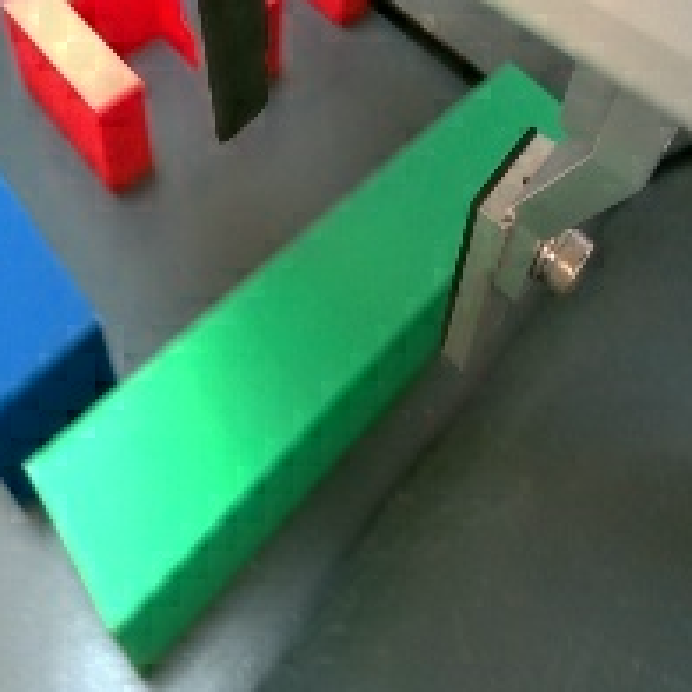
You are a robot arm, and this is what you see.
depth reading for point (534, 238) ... 11cm
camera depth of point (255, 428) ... 14cm
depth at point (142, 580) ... 12cm
